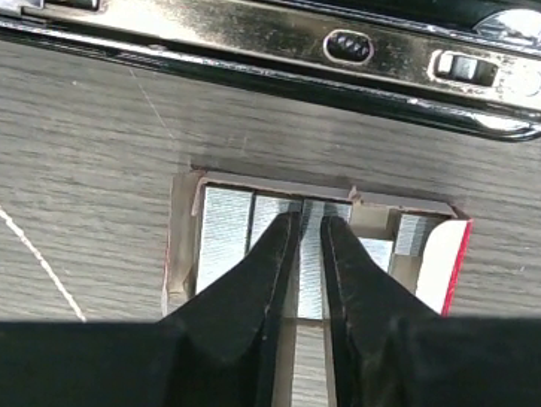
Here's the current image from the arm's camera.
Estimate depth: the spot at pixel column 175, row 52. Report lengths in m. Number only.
0.115

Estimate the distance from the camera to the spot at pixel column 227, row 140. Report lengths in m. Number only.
0.153

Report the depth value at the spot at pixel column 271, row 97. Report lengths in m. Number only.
0.147

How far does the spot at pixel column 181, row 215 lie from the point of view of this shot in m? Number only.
0.161

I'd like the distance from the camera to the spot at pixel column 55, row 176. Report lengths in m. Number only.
0.161

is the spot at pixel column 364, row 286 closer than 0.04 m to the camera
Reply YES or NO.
NO

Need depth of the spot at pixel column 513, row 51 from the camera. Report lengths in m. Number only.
0.110

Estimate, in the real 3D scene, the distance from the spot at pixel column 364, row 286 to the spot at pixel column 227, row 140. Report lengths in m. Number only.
0.070

